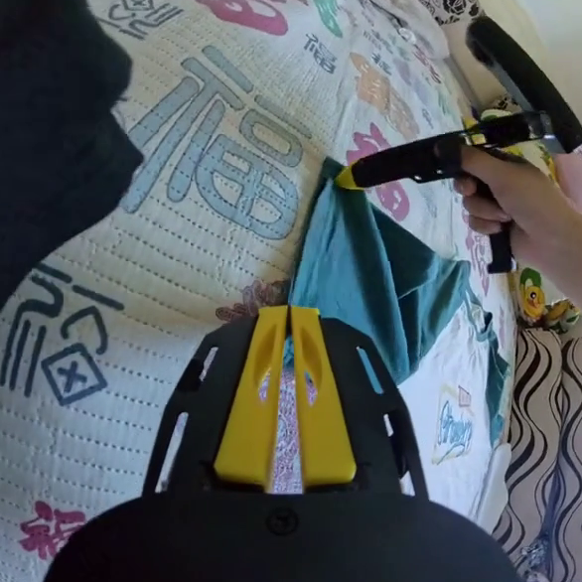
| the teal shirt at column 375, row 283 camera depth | 0.244 metres |
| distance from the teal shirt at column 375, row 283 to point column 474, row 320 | 0.316 metres |
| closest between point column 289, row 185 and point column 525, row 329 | point column 289, row 185 |
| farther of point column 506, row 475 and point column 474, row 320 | point column 506, row 475 |
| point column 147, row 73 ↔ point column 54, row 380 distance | 0.198 metres |
